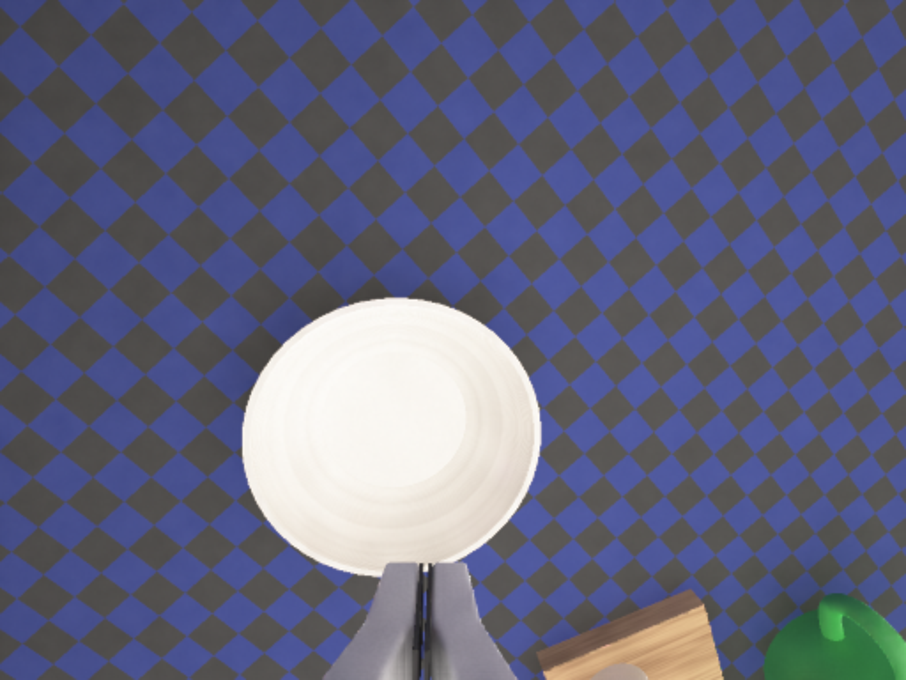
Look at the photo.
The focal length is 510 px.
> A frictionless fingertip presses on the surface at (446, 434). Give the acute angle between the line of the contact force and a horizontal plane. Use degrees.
90
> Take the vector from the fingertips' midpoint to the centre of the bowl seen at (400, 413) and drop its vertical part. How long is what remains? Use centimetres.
0.8
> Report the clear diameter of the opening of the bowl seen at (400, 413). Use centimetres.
11.1
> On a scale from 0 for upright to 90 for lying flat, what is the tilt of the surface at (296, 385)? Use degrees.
48
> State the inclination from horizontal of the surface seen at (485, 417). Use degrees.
37
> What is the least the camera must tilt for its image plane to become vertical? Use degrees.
76
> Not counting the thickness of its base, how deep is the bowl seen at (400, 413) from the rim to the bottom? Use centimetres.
2.6
